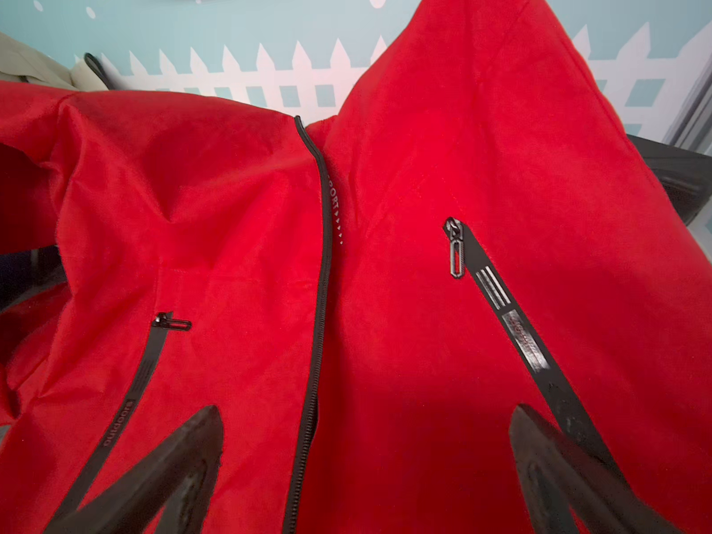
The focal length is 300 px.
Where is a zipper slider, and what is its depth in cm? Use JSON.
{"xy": [452, 227], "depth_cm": 21.0}
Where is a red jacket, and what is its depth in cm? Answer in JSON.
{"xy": [179, 199], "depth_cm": 25.6}
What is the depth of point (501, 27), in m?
0.16
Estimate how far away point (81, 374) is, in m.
0.24
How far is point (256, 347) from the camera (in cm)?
24.5
